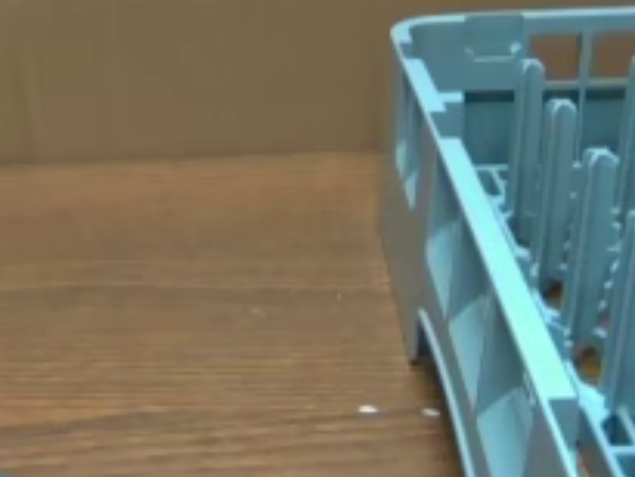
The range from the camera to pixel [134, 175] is 63cm.
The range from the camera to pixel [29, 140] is 63cm.
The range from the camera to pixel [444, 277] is 39cm.
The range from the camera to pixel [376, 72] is 63cm.
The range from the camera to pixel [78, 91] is 62cm.
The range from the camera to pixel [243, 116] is 64cm.
